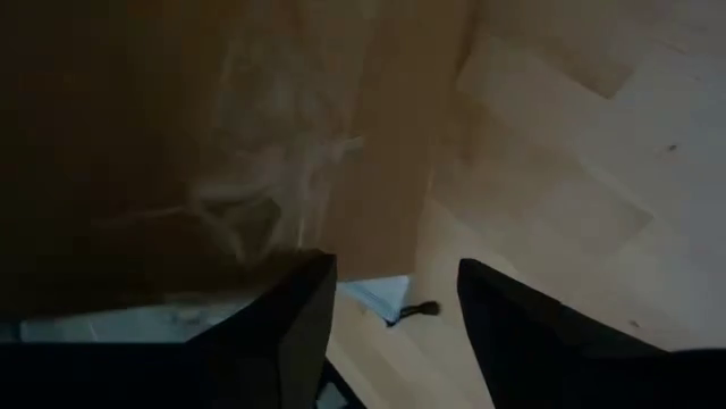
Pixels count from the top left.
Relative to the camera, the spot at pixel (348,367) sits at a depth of 16.1 inches.
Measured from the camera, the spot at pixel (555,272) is 10.2 inches away.
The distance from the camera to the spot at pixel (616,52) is 8.6 inches.
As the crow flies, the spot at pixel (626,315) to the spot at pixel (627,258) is 1.5 inches.
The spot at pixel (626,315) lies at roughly 9.2 inches from the camera.
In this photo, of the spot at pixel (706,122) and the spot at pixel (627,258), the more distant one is the spot at pixel (627,258).
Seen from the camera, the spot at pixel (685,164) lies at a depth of 8.1 inches.
